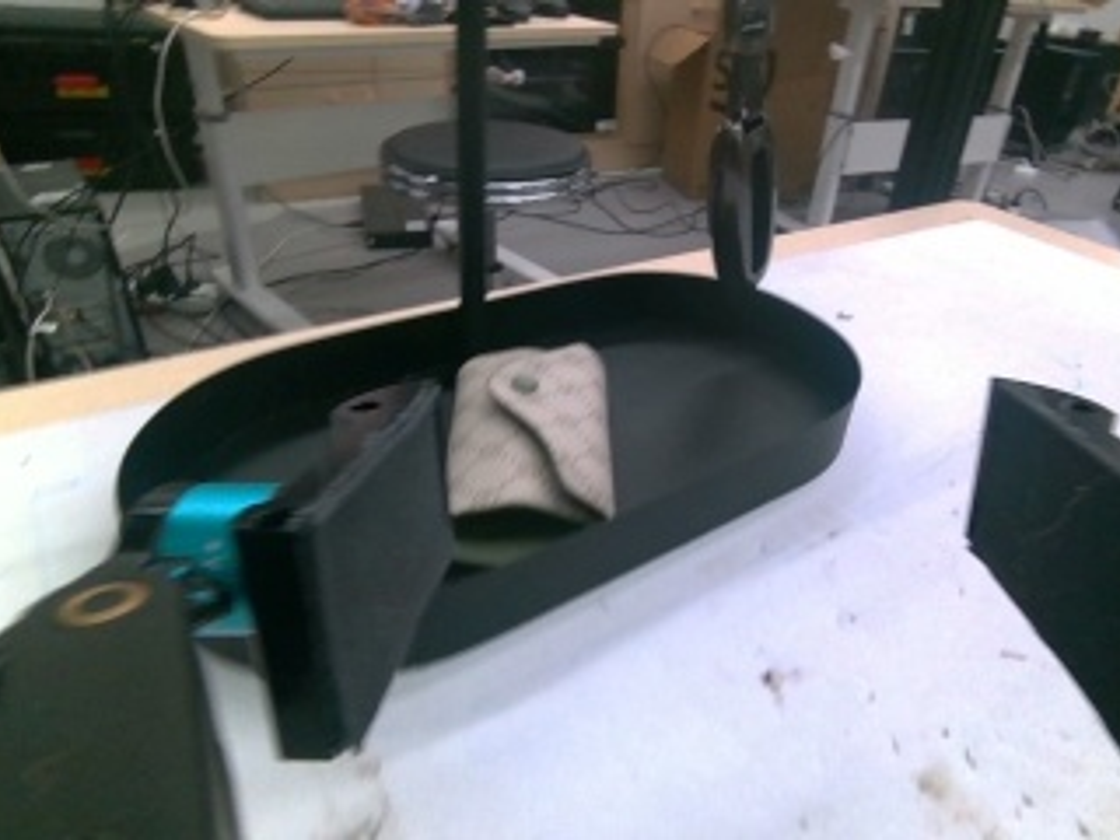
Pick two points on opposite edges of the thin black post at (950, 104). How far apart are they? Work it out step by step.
True size ≈ 10.7 cm
Edge pixels: (918, 97), (976, 111)
Size in pixels = √((976 − 918)² + (111 − 97)²) = 60 px
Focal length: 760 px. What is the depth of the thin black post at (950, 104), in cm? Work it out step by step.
Distance = focal length × true size ÷ size in pixels = 760 × 10.7 ÷ 60 = 135.5 cm
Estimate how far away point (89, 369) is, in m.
1.377
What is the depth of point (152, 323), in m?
1.636
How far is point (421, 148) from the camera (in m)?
1.115
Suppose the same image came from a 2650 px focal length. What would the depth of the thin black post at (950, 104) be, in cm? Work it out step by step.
Distance = focal length × true size ÷ size in pixels = 2650 × 10.7 ÷ 60 = 472.6 cm
